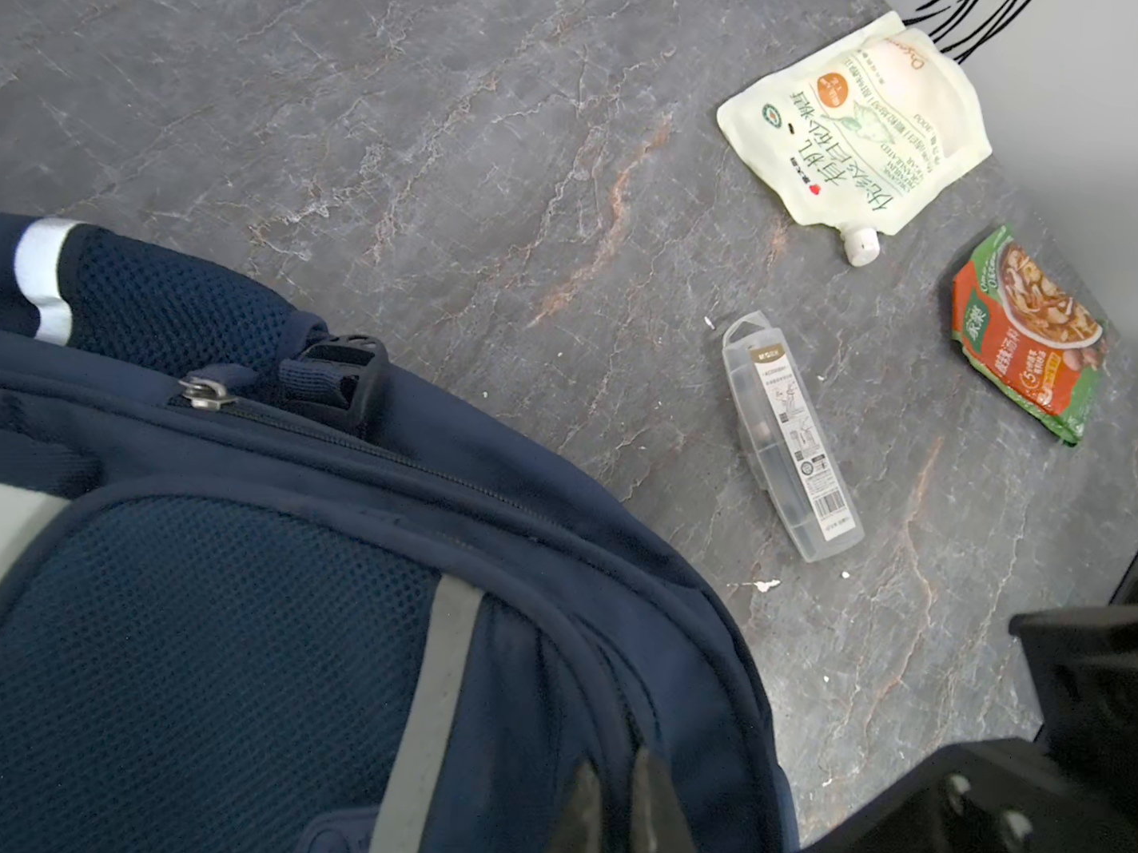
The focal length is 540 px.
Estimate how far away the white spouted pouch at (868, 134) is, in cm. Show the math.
Real size: about 13.7 cm
Opposite edges: (802, 59), (929, 203)
Size in pixels = sqrt((929 - 802)^2 + (203 - 59)^2) = 192 px
Depth = focal length * real size / size in pixels = 540 * 13.7 / 192 = 38.5 cm
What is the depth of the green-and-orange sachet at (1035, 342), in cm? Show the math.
Real size: about 13.6 cm
Opposite edges: (961, 267), (1093, 402)
Size in pixels = sqrt((1093 - 961)^2 + (402 - 267)^2) = 189 px
Depth = focal length * real size / size in pixels = 540 * 13.6 / 189 = 38.9 cm
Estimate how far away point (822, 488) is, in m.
0.306
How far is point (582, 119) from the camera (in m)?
0.332
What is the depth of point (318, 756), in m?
0.119
